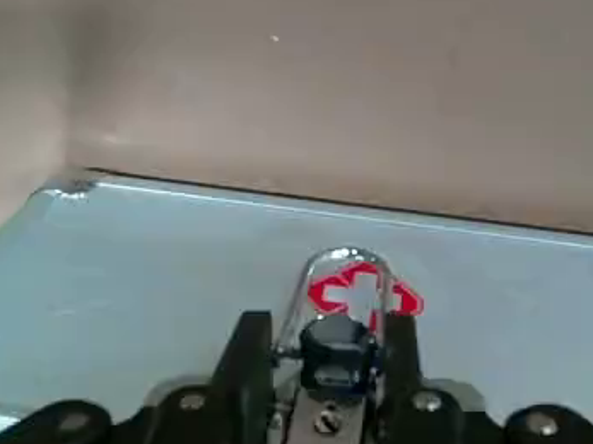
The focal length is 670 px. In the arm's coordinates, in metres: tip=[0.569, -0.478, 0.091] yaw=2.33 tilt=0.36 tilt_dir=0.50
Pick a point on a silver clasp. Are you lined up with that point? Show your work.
Silver clasp: pixel (328, 439)
Spot straight below the gripper: (330, 348)
Error right in the picture ≈ 0.004 m
Error up in the picture ≈ -0.001 m
Picture right, in the arm's axes = (cos(yaw), sin(yaw)) = (cos(2.33), sin(2.33)) = (-0.688, 0.725)
Picture up, in the arm's axes = (-sin(yaw), cos(yaw)) = (-0.725, -0.688)
Move = error right × picture right + error up × picture up = 0.004 × (-0.688, 0.725) + (-0.001) × (-0.725, -0.688) = (-0.002, 0.004) m
Goal = tip + move = (0.569, -0.478) + (-0.002, 0.004) = (0.567, -0.474) m
Length of the move = √((-0.002)² + 0.004²) = 0.004 m
Lined up (within 0.02 m)? 0.004 < 0.02, so yes
